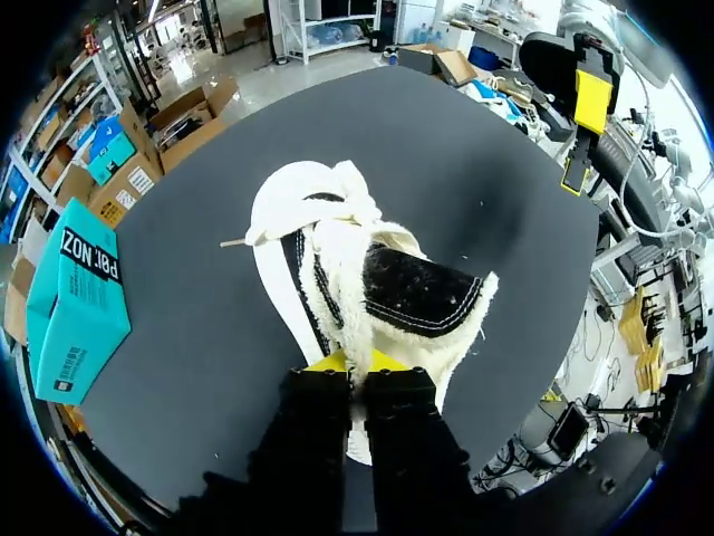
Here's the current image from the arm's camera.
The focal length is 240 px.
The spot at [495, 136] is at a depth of 37.5cm.
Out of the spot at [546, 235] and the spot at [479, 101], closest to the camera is the spot at [546, 235].
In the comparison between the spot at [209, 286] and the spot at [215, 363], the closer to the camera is the spot at [215, 363].
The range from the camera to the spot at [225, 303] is 23.9cm.
